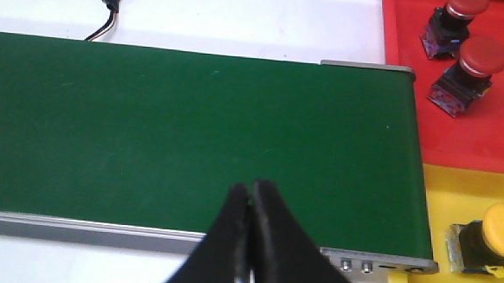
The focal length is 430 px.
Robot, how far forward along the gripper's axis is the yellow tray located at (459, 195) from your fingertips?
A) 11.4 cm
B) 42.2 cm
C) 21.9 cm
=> C
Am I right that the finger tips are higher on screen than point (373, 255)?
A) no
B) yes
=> B
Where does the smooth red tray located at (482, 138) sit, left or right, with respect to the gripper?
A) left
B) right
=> B
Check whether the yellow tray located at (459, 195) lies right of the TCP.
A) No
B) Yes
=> B
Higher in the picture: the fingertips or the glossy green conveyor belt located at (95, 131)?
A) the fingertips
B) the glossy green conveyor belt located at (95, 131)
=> B
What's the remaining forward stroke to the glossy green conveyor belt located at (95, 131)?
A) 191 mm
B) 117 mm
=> A
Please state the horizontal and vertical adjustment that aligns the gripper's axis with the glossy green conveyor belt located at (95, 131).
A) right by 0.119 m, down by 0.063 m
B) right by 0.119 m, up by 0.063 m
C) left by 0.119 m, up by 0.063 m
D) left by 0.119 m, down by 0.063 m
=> D
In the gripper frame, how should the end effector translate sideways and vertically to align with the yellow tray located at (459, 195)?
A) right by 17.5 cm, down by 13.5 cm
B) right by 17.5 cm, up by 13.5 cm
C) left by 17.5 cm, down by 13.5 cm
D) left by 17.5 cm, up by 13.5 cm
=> A
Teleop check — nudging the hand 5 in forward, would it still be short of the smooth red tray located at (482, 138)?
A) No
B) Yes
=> B
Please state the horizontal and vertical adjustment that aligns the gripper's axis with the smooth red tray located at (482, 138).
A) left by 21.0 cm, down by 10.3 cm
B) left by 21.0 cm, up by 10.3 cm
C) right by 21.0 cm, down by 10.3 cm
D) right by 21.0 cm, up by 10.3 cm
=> C
